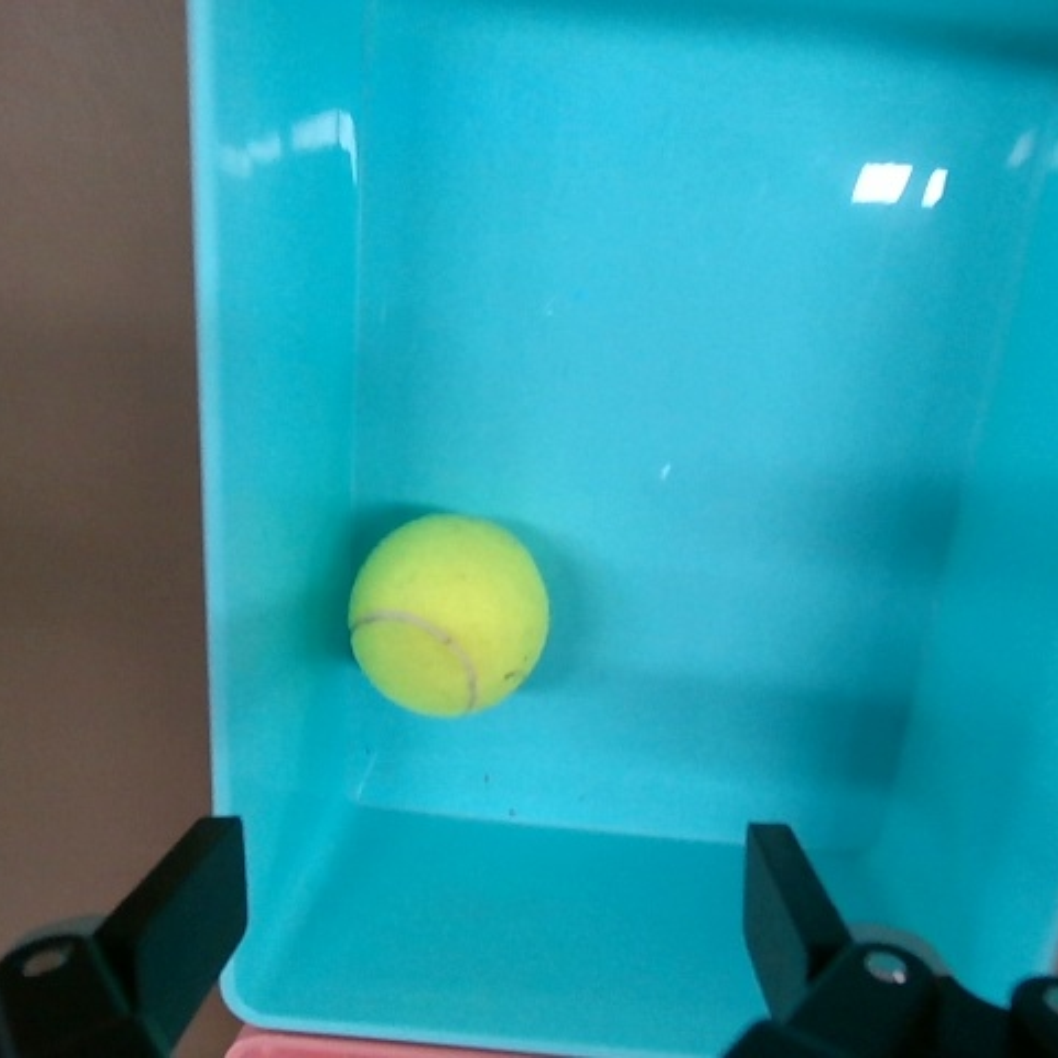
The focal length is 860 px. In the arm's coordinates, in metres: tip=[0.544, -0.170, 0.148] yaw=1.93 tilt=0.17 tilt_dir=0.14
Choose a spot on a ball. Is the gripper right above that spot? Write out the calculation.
Ball: at (448, 611)
Going straight down, the gripper lands at: (531, 638)
Error right in the image ~ -0.023 m
Error up in the image ~ 0.013 m
Image right, in the arm's axes = (cos(yaw), sin(yaw)) = (cos(1.93), sin(1.93)) = (-0.352, 0.936)
Image up, in the arm's axes = (-sin(yaw), cos(yaw)) = (-0.936, -0.352)
Move = error right * image right + error up * image up = -0.023 * (-0.352, 0.936) + 0.013 * (-0.936, -0.352) = (-0.004, -0.026) m
New position = tip + move = (0.544, -0.170) + (-0.004, -0.026) = (0.540, -0.196) m
Length of the move = sqrt((-0.004)**2 + (-0.026)**2) = 0.026 m
Lined up (within 0.02 m)? 0.026 >= 0.02, so no
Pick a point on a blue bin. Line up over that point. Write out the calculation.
Blue bin: at (829, 325)
Going straight down, the gripper lands at: (531, 638)
Error right in the image ~ 0.091 m
Error up in the image ~ 0.091 m
Image right, in the arm's axes = (cos(yaw), sin(yaw)) = (cos(1.93), sin(1.93)) = (-0.352, 0.936)
Image up, in the arm's axes = (-sin(yaw), cos(yaw)) = (-0.936, -0.352)
Move = error right * image right + error up * image up = 0.091 * (-0.352, 0.936) + 0.091 * (-0.936, -0.352) = (-0.117, 0.053) m
New position = tip + move = (0.544, -0.170) + (-0.117, 0.053) = (0.427, -0.117) m
Length of the move = sqrt((-0.117)**2 + 0.053**2) = 0.128 m
Lined up to begin with (within 0.02 m)? 0.128 >= 0.02, so no
